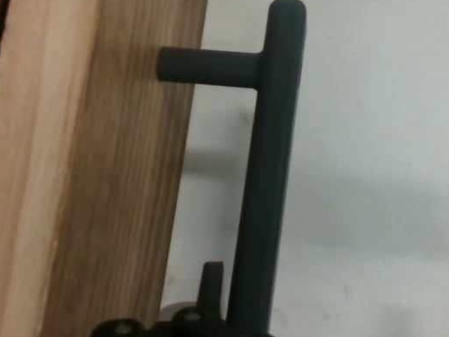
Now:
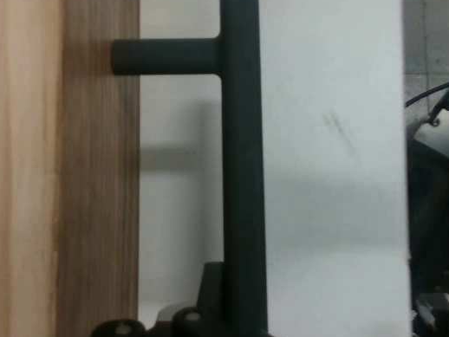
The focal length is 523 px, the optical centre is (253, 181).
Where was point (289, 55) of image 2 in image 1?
out of view
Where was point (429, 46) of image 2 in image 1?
out of view
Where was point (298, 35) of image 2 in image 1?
out of view
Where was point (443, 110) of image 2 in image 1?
out of view
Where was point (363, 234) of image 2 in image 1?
out of view
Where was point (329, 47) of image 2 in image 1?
out of view
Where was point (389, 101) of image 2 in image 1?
out of view
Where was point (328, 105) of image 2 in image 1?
out of view
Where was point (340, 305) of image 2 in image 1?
out of view
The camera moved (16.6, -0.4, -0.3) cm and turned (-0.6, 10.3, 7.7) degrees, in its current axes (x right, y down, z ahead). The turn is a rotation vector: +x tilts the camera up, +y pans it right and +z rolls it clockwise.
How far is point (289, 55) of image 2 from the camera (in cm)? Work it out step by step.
In image 1: out of view, so can't triangulate
Depth ≈ 27.4 cm
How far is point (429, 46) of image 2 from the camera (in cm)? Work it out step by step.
In image 1: out of view, so can't triangulate
Depth ≈ 87.3 cm
